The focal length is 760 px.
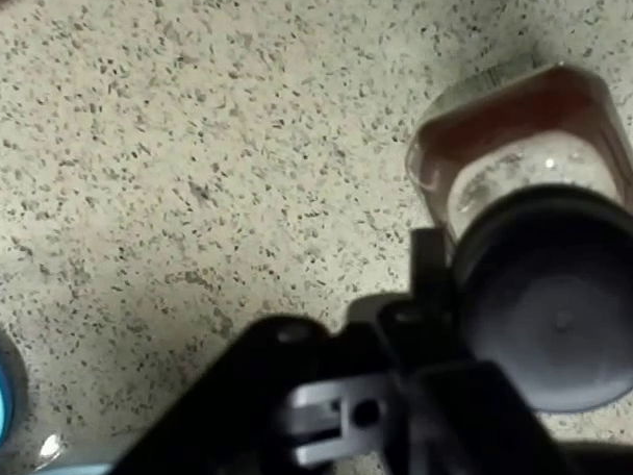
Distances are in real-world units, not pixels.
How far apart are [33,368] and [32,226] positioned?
8.2cm

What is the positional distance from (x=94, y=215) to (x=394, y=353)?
315mm

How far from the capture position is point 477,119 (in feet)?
0.658

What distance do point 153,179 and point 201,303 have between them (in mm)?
70

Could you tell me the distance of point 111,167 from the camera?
393 mm

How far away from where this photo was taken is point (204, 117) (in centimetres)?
37.7

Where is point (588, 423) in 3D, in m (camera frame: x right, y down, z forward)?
(0.147, 0.100, 0.402)

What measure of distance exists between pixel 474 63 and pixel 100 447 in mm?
248

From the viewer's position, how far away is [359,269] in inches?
15.40

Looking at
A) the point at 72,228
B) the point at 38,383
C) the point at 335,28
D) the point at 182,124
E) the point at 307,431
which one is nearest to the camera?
the point at 307,431

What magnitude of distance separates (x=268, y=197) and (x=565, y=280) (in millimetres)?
263

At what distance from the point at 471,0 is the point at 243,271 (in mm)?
177

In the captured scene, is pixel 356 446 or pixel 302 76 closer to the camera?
pixel 356 446

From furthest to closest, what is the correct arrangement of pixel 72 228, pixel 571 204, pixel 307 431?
pixel 72 228 → pixel 571 204 → pixel 307 431

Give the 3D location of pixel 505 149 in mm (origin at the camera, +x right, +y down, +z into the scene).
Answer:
(47, -22, 187)

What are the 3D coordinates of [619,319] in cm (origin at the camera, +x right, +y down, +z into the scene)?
(5.5, 1.5, 13.3)

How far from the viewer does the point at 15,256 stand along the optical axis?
419 millimetres

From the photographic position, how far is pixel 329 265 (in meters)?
0.393

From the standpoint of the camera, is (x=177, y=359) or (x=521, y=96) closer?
(x=521, y=96)

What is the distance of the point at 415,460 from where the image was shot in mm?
106

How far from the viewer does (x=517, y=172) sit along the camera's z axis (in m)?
0.184

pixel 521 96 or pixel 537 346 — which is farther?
pixel 521 96

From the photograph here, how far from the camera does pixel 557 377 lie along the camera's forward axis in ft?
0.450
